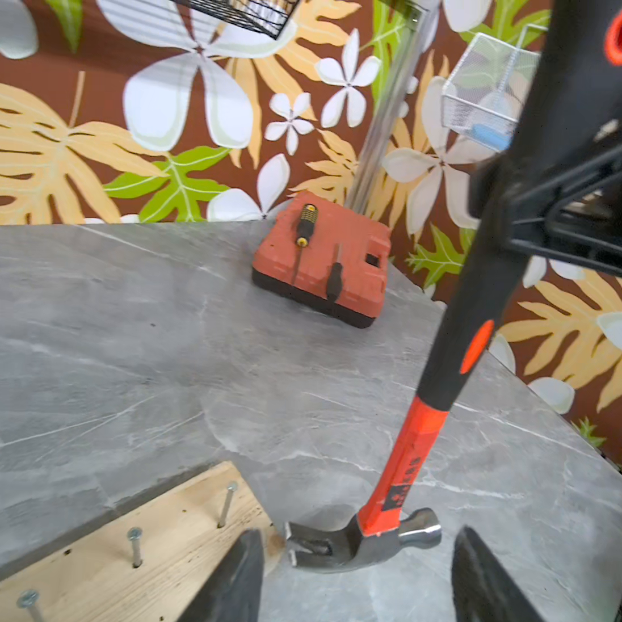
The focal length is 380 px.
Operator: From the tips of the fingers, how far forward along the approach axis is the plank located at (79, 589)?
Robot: About 7.1 cm.
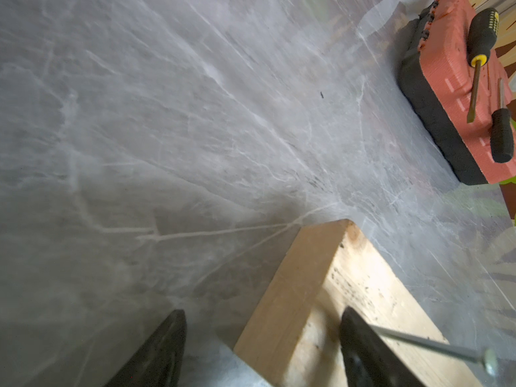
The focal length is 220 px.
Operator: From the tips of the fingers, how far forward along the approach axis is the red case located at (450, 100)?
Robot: About 21.6 cm.
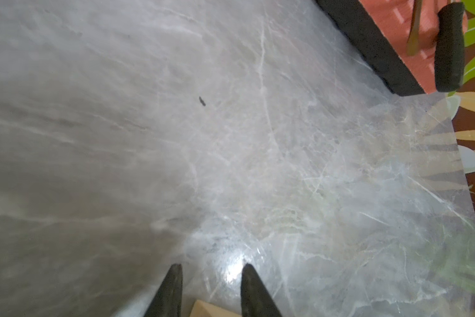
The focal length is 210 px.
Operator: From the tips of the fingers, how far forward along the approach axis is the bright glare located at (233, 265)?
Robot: About 2.6 cm.
